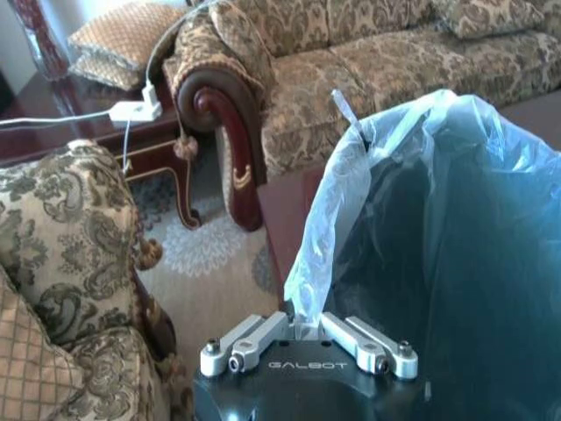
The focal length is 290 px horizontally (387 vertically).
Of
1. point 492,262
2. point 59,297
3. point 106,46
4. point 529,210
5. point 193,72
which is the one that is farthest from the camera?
point 106,46

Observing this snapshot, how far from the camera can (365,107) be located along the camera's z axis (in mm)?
1296

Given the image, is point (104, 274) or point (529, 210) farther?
point (104, 274)

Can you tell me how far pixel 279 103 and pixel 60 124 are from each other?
96.3cm

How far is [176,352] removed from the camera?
103.6 cm

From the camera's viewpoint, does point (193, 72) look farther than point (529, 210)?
Yes

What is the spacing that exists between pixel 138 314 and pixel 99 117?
837 mm

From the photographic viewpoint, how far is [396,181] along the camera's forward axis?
0.288m

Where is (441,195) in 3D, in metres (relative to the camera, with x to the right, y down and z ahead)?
(0.159, -0.014, 0.288)

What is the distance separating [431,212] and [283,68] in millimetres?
1347

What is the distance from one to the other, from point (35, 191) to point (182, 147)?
23.27 inches

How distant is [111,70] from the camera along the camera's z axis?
1352 millimetres

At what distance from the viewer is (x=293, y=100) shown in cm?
129.6

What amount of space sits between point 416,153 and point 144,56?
1363mm

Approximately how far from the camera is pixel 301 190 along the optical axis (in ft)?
2.829

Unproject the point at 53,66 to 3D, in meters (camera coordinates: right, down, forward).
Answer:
(-1.224, -0.583, 1.498)

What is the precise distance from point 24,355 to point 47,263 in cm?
16.6

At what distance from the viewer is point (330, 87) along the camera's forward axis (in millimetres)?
1332

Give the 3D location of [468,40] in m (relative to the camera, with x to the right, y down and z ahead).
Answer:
(0.982, -0.691, 1.515)

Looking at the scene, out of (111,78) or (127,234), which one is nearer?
(127,234)

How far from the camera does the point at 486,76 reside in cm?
137.2

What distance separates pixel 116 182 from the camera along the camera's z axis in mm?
744

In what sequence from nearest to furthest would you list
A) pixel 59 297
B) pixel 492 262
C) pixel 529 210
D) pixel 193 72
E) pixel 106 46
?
1. pixel 529 210
2. pixel 492 262
3. pixel 59 297
4. pixel 193 72
5. pixel 106 46
